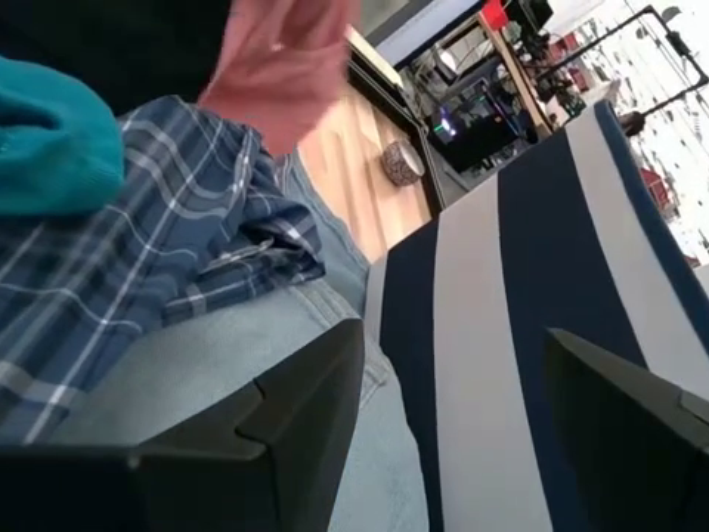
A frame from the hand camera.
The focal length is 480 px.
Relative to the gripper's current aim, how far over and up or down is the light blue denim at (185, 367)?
Left by 9.5cm; down by 4.4cm.
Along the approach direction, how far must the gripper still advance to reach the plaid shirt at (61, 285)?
Approx. 3.8cm.
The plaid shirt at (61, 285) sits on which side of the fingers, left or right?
Left.
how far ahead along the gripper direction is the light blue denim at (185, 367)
Approx. 6.2cm.
